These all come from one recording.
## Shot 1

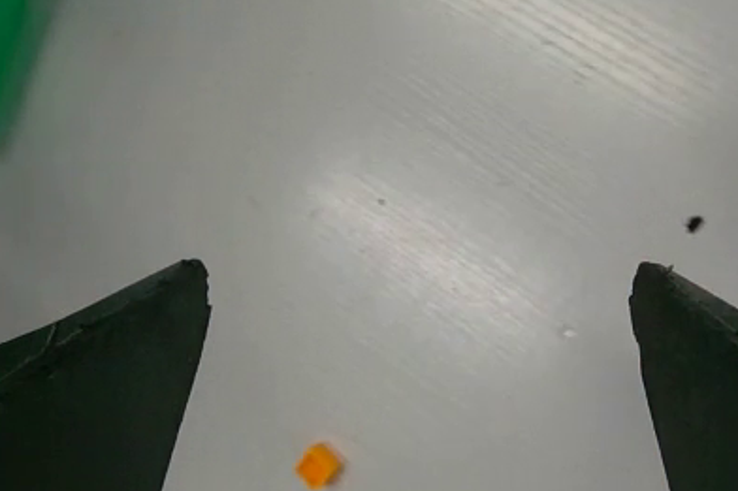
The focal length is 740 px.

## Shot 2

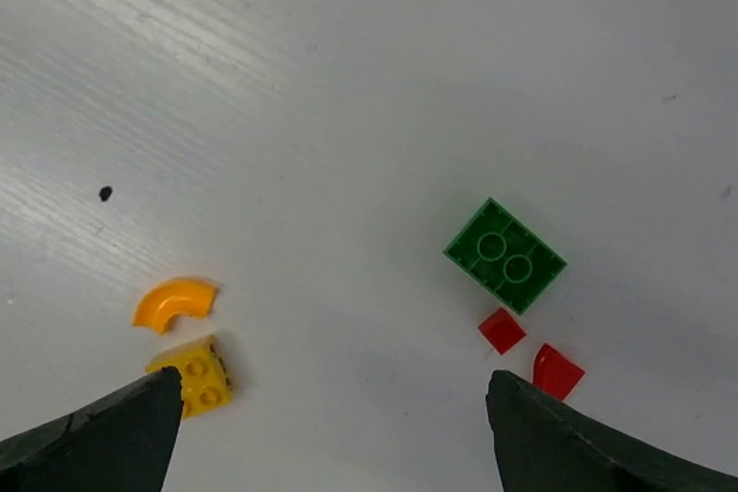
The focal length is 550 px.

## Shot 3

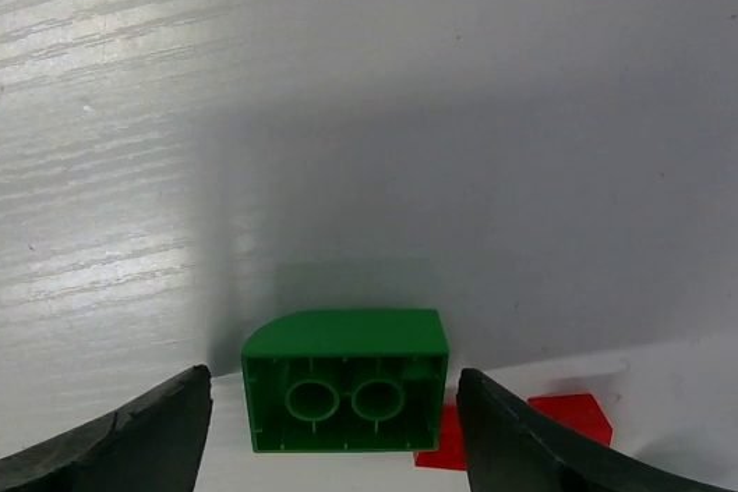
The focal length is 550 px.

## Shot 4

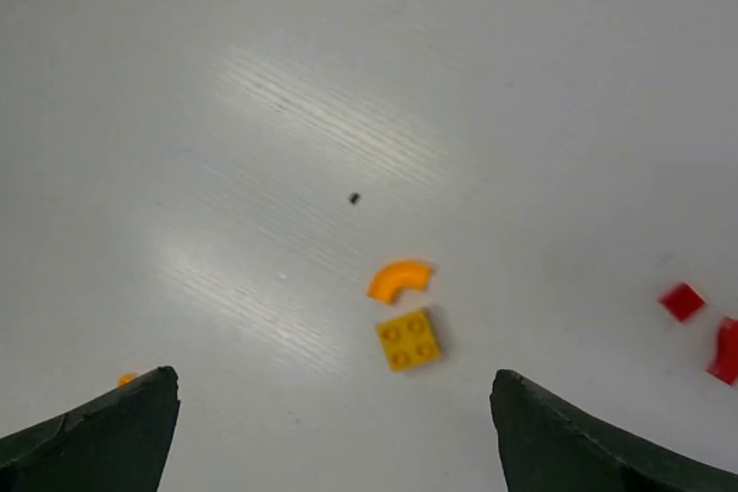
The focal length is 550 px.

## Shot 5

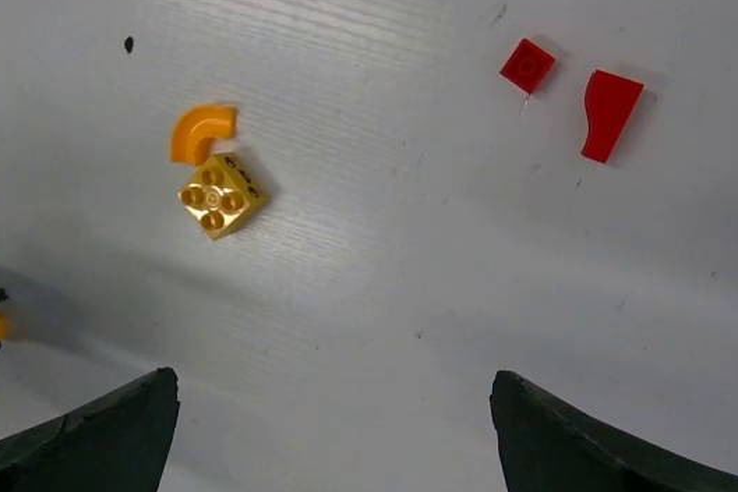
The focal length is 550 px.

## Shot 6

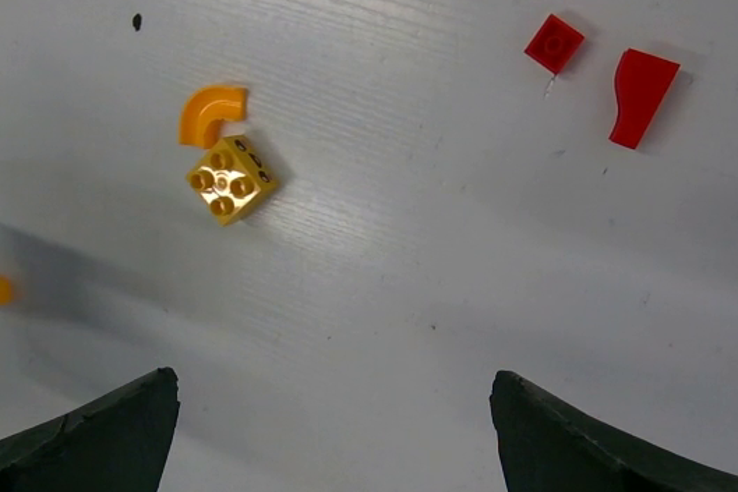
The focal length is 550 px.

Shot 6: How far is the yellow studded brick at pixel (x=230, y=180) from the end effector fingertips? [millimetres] 152 mm
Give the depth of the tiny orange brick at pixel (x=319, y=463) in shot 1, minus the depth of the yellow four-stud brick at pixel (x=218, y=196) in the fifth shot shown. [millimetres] 96 mm
